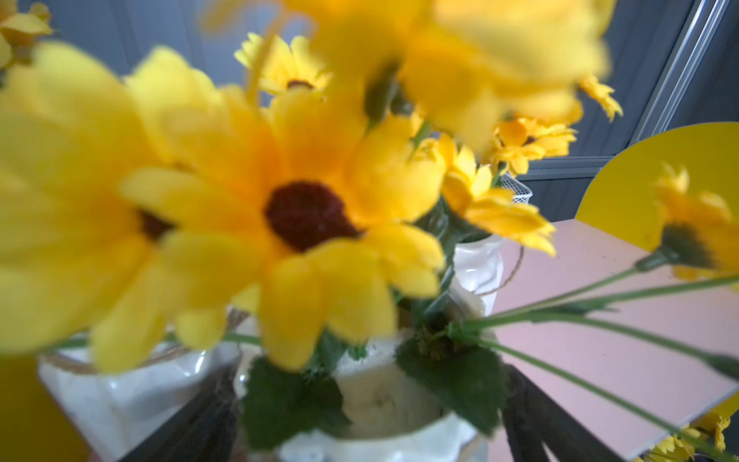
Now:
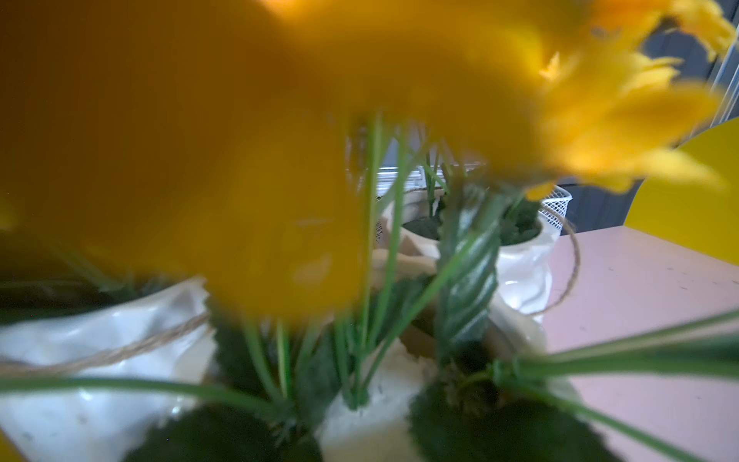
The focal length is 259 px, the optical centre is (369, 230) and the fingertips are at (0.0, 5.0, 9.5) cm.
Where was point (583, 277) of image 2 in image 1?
[528, 265]
